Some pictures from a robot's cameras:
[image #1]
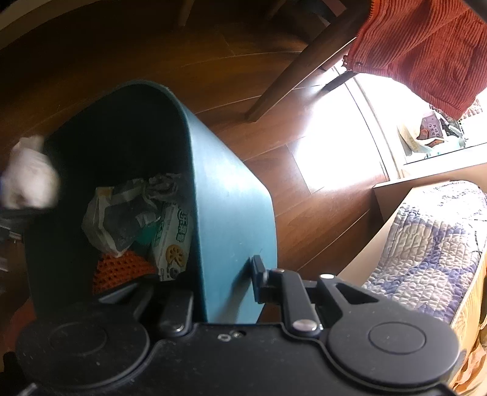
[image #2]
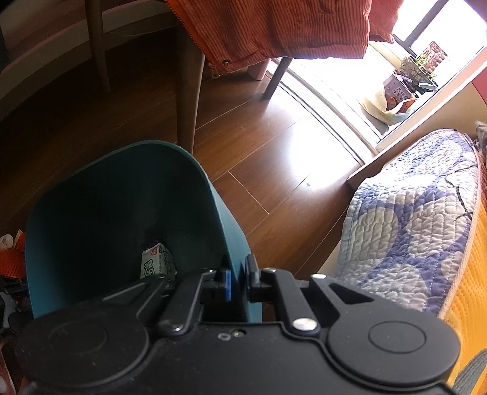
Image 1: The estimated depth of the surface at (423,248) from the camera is 6.6 inches.
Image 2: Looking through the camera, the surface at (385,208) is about 6.3 inches away.
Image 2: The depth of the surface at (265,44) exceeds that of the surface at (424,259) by 1.7 inches.
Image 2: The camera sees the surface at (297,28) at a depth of 4.5 inches.
